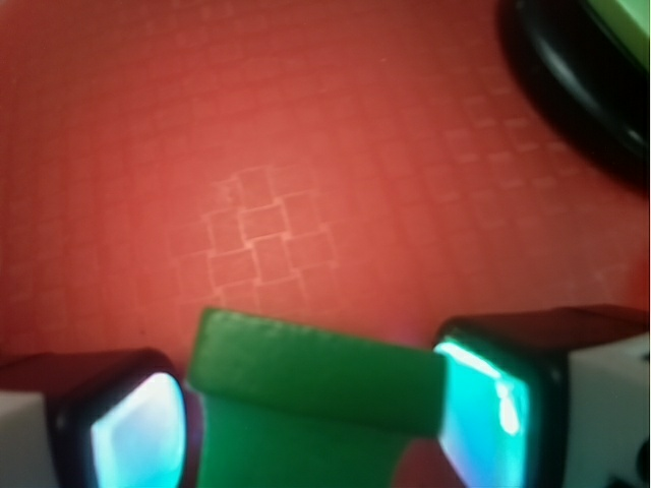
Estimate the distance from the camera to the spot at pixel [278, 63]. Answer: 86 millimeters, roughly.
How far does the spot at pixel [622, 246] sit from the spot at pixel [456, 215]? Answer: Somewhere around 39 millimeters.
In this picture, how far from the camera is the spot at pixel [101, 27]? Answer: About 93 millimeters.
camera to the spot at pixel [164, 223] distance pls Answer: The camera is 76 millimeters from the spot at pixel [164, 223].
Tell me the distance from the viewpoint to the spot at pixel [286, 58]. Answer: Roughly 86 millimeters.
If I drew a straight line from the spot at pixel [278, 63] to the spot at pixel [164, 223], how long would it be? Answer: That's roughly 50 millimeters.
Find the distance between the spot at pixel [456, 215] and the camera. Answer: Somewhere near 73 millimeters.
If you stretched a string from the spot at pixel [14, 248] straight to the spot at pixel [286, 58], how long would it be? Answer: The distance is about 83 millimeters.
